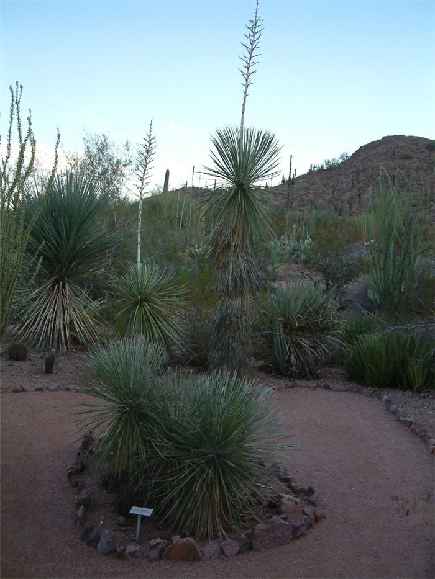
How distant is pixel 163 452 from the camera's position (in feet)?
15.3

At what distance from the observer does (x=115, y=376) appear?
4.96m

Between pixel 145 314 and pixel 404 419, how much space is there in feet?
14.0

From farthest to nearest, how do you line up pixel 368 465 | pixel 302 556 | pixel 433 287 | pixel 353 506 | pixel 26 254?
pixel 433 287 → pixel 26 254 → pixel 368 465 → pixel 353 506 → pixel 302 556

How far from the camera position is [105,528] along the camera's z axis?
15.3ft

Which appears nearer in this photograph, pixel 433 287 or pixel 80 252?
pixel 80 252

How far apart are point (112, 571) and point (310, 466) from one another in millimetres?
2712

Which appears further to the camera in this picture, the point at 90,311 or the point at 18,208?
the point at 90,311

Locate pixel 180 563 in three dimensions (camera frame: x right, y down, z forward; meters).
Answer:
(-0.26, 1.92, 4.15)

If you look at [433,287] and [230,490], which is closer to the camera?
[230,490]

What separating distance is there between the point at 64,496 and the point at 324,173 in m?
47.0

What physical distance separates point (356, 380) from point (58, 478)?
239 inches

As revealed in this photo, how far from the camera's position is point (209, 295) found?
1051 cm

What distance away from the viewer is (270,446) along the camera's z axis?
15.5 feet

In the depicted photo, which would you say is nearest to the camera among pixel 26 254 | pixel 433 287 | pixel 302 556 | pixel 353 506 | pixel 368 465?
pixel 302 556

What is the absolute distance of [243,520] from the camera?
4.82 m

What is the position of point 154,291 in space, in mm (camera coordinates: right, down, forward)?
(-1059, 42, 9969)

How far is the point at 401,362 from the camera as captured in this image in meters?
9.62

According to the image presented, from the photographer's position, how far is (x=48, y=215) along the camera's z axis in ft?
34.8

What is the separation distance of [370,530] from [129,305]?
5971mm

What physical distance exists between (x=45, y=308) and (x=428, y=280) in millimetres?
8367

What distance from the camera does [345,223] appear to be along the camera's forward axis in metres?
22.7

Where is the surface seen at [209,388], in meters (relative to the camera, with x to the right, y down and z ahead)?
(-0.07, 0.81, 4.85)
